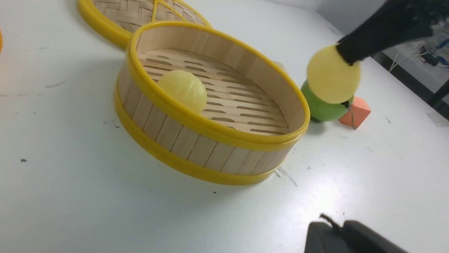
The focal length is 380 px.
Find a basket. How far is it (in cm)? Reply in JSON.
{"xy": [227, 144], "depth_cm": 35.2}
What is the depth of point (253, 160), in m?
0.375
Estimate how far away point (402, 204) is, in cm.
50.0
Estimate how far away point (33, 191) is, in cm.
29.8
